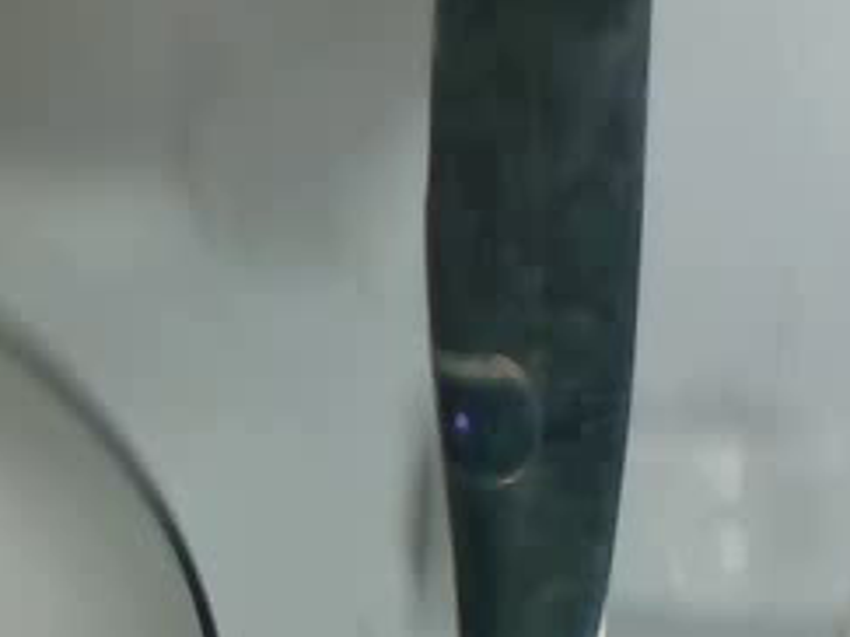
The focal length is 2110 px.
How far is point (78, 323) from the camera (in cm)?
38.7
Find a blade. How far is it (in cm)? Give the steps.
Position in the image: (536, 288)
Endpoints: (432, 321), (635, 329)
Size in the image = sqrt((635 - 432)**2 + (329 - 321)**2) = 203 px
Actual size ~ 1.6 cm
Depth = focal length * actual size / size in the image = 2110 * 1.6 / 203 = 16.6 cm
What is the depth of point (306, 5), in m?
0.39
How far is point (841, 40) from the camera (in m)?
0.39
